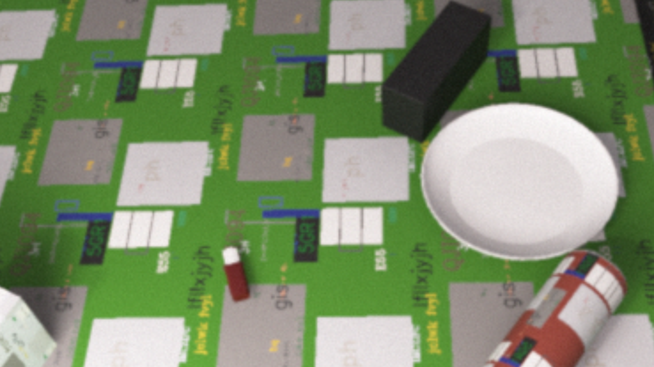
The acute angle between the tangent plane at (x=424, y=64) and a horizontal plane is 0 degrees.
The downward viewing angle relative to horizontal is 53 degrees.
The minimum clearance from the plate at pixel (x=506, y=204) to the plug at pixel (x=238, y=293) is 163 mm.
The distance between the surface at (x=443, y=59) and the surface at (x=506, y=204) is 141 mm.
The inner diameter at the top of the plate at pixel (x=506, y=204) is 162 mm.
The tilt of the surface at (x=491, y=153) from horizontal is 0 degrees.
